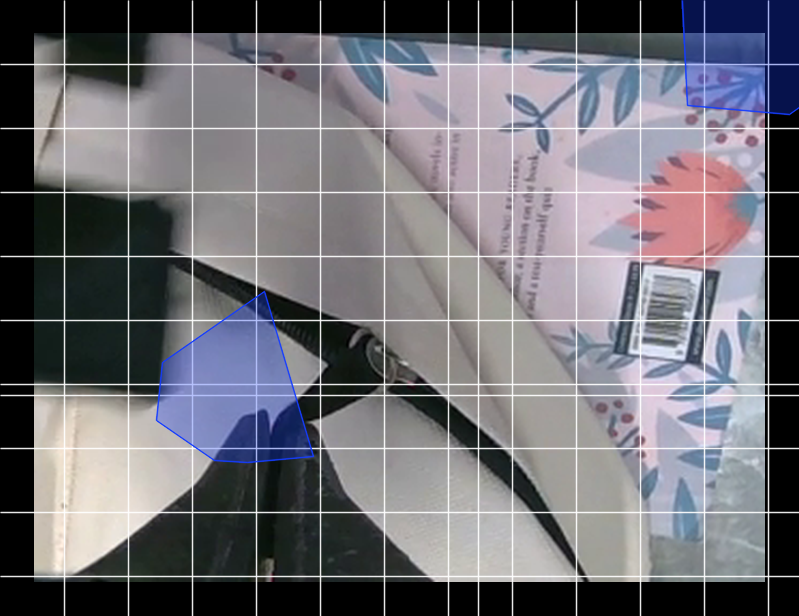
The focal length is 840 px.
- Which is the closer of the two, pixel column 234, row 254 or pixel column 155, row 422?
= pixel column 234, row 254
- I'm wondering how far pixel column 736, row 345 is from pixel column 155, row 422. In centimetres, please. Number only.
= 15.8
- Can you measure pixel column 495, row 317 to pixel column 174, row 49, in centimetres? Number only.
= 10.5
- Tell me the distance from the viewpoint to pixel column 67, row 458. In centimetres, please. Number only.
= 23.9
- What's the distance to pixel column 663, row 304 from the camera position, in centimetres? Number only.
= 23.2
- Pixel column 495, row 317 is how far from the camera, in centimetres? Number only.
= 21.6
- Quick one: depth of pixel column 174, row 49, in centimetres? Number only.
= 20.7
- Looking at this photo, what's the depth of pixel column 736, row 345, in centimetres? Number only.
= 23.2
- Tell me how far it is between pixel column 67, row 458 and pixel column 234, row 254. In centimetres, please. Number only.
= 9.8
